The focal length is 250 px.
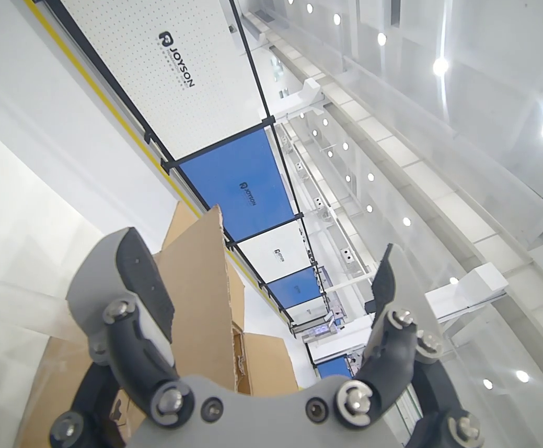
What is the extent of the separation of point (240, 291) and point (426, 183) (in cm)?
824.8

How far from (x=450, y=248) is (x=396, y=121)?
14.148ft

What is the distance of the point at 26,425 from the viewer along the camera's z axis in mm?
225

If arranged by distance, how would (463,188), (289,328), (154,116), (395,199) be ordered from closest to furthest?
(154,116), (289,328), (463,188), (395,199)

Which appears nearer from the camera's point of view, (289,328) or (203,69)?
(203,69)

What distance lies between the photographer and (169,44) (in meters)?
1.787

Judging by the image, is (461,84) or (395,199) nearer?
(461,84)

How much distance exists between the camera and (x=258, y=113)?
7.596ft

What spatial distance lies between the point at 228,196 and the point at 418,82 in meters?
7.154

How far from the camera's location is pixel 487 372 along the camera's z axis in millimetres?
6477

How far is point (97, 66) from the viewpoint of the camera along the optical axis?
1763 millimetres

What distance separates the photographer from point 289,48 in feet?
34.296

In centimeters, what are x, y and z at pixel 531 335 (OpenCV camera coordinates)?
(585.7, 249.7, 514.1)

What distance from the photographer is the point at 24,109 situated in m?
1.100

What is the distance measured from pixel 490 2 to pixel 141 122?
7.003 m

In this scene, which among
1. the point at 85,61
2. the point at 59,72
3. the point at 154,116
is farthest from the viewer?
the point at 154,116

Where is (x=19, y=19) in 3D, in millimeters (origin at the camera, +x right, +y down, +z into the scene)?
(-1373, -1120, 1217)

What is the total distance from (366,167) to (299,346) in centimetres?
668.3

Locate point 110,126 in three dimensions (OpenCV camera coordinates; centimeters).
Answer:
(-117.4, -71.1, 177.3)

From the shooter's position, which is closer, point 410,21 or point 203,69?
point 203,69

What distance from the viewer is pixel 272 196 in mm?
3056

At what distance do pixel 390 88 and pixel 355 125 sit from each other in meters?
1.638

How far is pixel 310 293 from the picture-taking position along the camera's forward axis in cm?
498.9
